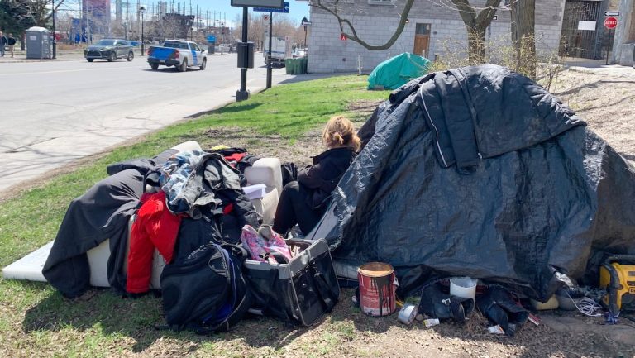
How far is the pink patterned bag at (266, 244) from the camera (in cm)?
395.3
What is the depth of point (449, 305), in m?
3.688
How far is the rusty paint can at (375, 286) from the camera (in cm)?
377.1
